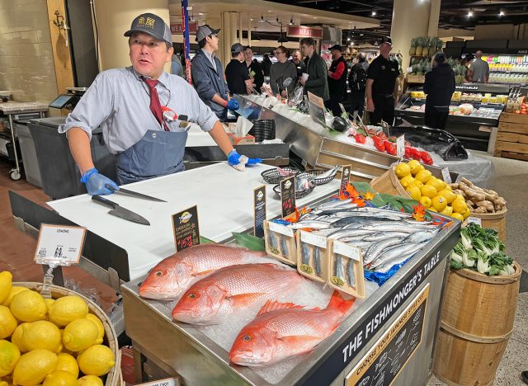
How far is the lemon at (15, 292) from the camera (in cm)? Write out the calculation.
Edges: (2, 304), (25, 287)
True size ≈ 8.8 cm
Size in the image = sqrt((25 - 2)^2 + (304 - 287)^2) = 29 px
Focal length ≈ 410 px
Depth = focal length * true size / size in the image = 410 * 8.8 / 29 = 124.4 cm
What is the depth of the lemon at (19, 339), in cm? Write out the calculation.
Edges: (25, 322), (21, 352)
True size ≈ 8.3 cm
Size in the image = sqrt((25 - 21)^2 + (352 - 322)^2) = 30 px
Depth = focal length * true size / size in the image = 410 * 8.3 / 30 = 113.4 cm
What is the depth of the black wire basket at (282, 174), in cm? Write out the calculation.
Edges: (263, 179), (298, 169)
True size ≈ 21.7 cm
Size in the image = sqrt((298 - 263)^2 + (179 - 169)^2) = 36 px
Depth = focal length * true size / size in the image = 410 * 21.7 / 36 = 247.1 cm
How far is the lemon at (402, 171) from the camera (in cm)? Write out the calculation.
Edges: (394, 170), (411, 170)
True size ≈ 11.8 cm
Size in the image = 411 - 394 = 17 px
Depth = focal length * true size / size in the image = 410 * 11.8 / 17 = 284.6 cm
